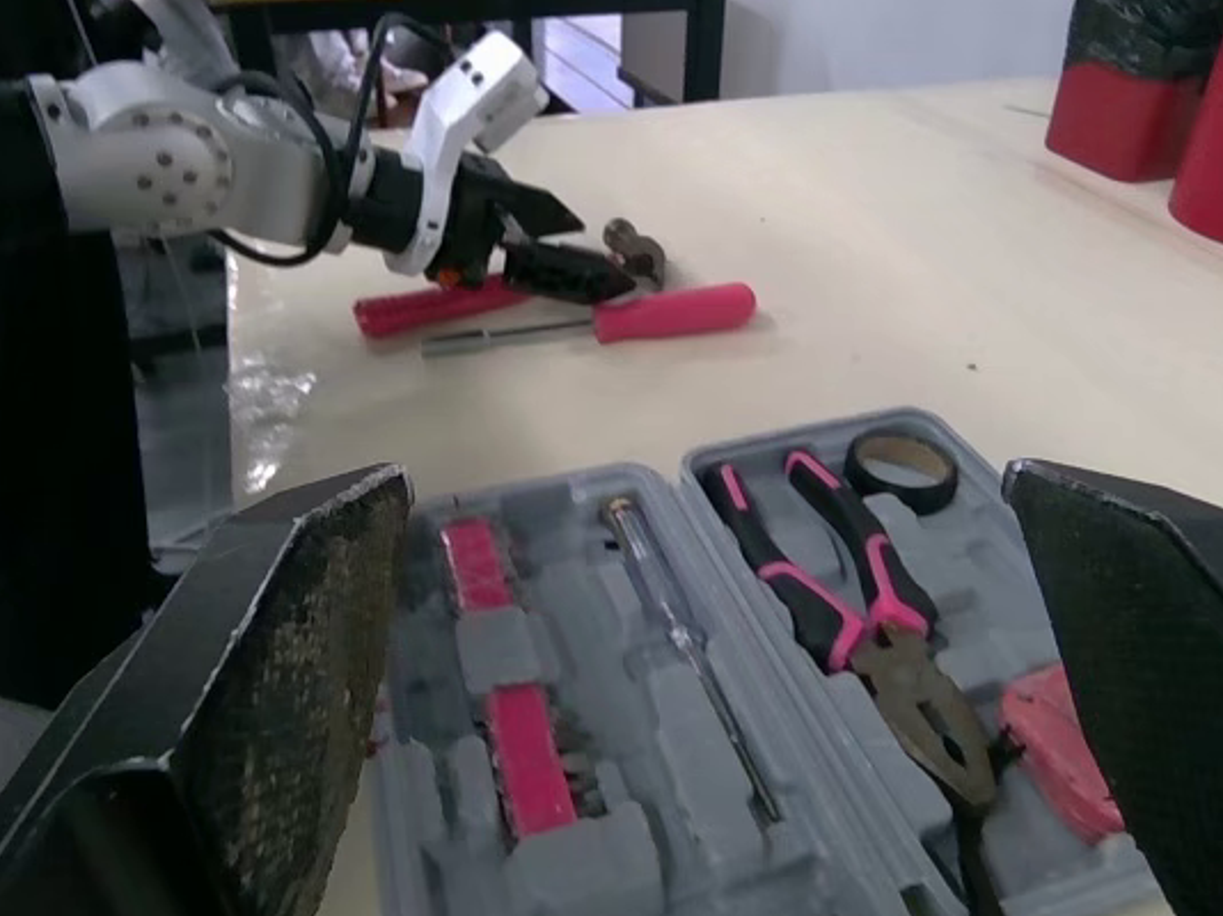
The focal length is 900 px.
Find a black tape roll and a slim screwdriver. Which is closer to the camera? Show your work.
Black tape roll: pixel (930, 461), depth ≈ 35.7 cm
Slim screwdriver: pixel (706, 310), depth ≈ 45.9 cm
Depths: 35.7 < 45.9
Closer: black tape roll
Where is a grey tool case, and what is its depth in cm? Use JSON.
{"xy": [665, 889], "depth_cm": 22.1}
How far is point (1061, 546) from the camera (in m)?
0.091
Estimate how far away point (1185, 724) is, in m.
0.070
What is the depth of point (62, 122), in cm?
33.2
